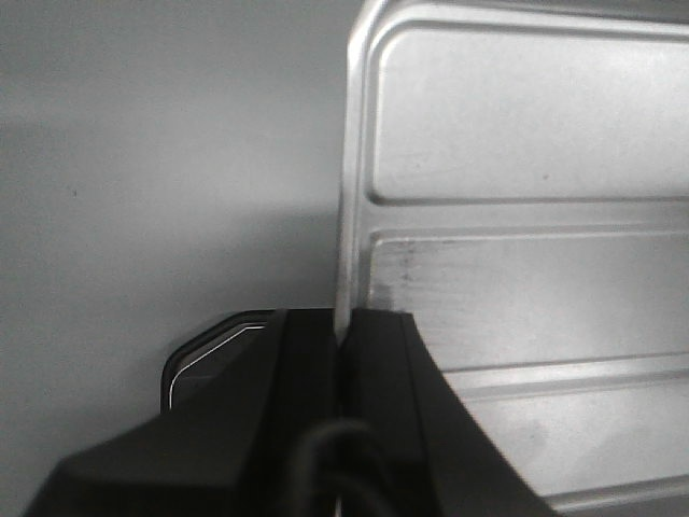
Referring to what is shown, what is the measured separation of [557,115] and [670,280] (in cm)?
6.0

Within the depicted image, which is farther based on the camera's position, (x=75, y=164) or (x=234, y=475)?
(x=75, y=164)

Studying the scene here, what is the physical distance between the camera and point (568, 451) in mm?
164

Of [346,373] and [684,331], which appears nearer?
[346,373]

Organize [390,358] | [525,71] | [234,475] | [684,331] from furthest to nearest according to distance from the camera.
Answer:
[684,331] > [525,71] > [390,358] > [234,475]

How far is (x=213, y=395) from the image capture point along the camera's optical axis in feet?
0.264

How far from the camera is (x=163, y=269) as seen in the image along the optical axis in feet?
3.168

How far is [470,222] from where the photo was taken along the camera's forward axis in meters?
0.137

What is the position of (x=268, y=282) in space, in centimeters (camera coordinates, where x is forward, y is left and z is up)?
(100.8, 12.1, -9.1)

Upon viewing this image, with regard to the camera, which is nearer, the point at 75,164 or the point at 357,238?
the point at 357,238

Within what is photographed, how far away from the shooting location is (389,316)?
0.371 feet

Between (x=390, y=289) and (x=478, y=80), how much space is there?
5.6cm

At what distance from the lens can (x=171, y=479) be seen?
5.7 centimetres

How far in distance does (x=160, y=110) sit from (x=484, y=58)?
0.856 meters

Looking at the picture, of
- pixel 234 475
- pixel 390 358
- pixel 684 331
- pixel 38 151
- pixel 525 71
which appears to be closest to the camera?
pixel 234 475

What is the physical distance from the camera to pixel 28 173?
93.3cm

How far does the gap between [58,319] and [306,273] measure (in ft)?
1.500

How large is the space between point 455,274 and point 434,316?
0.043 ft

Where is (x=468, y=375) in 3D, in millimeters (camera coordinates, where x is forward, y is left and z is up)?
(151, -39, -40)

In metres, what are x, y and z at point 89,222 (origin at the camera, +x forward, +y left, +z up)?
(0.954, 0.432, 0.022)

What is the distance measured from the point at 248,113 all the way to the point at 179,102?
0.115m

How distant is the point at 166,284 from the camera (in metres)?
0.980

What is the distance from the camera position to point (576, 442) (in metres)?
0.163
